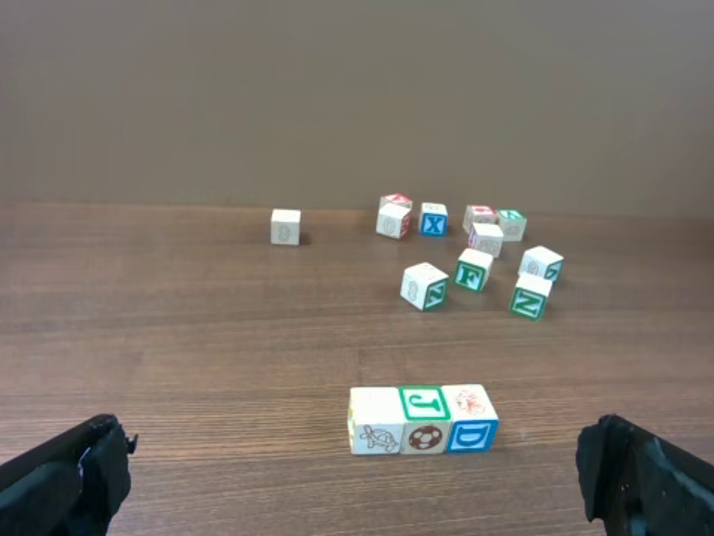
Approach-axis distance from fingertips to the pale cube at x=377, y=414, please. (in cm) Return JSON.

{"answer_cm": 15.7}

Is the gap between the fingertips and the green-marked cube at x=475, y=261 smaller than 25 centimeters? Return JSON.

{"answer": false}

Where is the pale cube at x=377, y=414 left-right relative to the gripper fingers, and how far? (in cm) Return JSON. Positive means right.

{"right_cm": 0.9}

